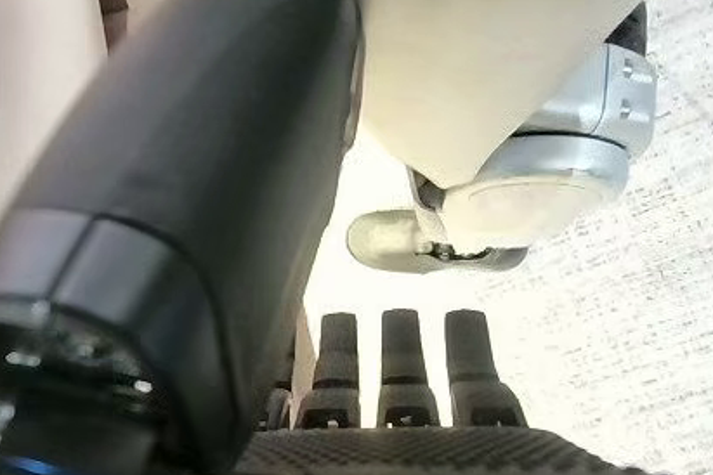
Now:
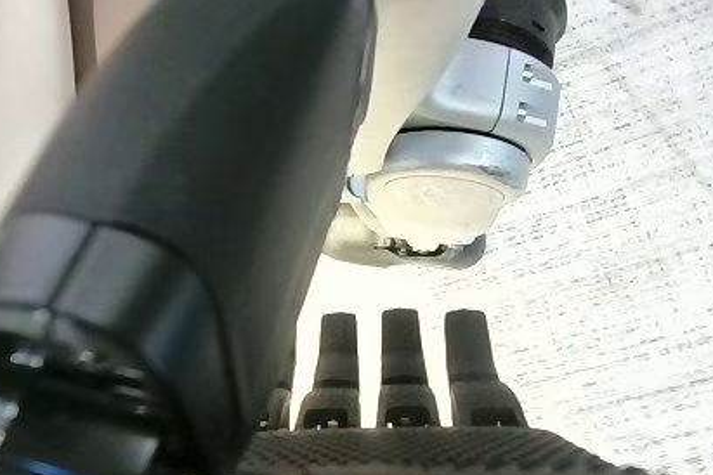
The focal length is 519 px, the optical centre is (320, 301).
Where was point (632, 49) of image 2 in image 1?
[666, 37]
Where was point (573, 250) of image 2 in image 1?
[621, 245]
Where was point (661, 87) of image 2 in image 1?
[700, 73]
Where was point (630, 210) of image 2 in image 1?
[678, 200]
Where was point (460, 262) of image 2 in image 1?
[504, 264]
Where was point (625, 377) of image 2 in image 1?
[686, 372]
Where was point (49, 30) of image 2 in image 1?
[88, 52]
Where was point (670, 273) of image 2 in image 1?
out of view
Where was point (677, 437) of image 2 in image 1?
out of view
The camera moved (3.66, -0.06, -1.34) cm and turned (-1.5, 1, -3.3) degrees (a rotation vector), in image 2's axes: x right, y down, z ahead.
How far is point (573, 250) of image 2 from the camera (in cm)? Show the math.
Match in image 1: (621, 245)
Lens distortion: small
Corrected for the turn = (621, 245) rotated by (1.5, -1, 3.3) degrees = (613, 249)
Shift in x = 613 - 573 = 40 px
Pixels from centre = 613 - 320 = 293 px
Depth = (focal length × move right - pixels from centre × move ahead) / shift = (519 × 3.66 - 293 × (-1.34)) / 40 = (1899.54 - (-392.62)) / 40 = 2292.16 / 40 = 57.3 cm
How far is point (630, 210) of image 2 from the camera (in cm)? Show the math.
Match in image 1: (678, 200)
Lens distortion: small
Corrected for the turn = (678, 200) rotated by (1.5, -1, 3.3) degrees = (672, 208)
Shift in x = 672 - 630 = 42 px
Pixels from centre = 672 - 320 = 352 px
Depth = (focal length × move right - pixels from centre × move ahead) / shift = (519 × 3.66 - 352 × (-1.34)) / 42 = (1899.54 - (-471.68)) / 42 = 2371.22 / 42 = 56.5 cm
